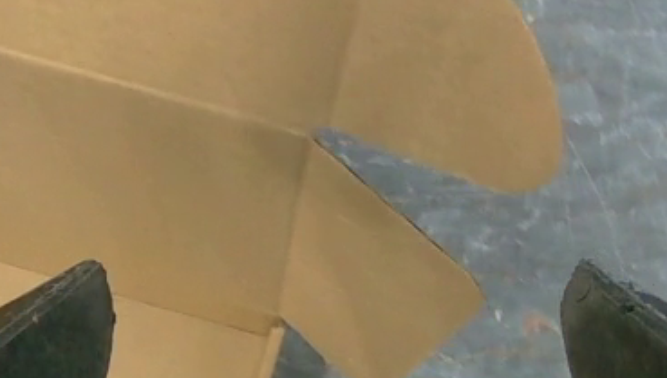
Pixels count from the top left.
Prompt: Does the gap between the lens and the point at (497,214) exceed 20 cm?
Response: yes

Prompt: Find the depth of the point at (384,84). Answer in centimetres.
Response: 16.9 cm

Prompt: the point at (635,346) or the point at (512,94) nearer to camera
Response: the point at (635,346)

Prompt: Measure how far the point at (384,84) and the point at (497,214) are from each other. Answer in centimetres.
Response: 27.9 cm

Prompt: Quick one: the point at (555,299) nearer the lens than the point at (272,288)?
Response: no

